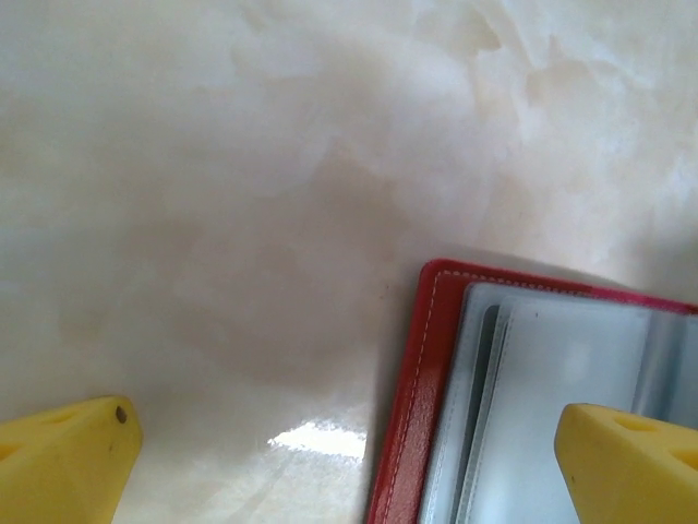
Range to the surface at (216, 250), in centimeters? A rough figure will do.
I'd say 10 cm.

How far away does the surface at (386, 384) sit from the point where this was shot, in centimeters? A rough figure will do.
I'd say 11 cm.

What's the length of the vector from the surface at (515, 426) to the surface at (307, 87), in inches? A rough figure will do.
Somewhere around 4 in.

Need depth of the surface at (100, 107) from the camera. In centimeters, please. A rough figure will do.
The surface at (100, 107) sits about 9 cm away.

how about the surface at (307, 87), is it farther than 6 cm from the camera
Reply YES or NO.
YES

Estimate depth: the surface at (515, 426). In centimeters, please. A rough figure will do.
That's 11 cm.

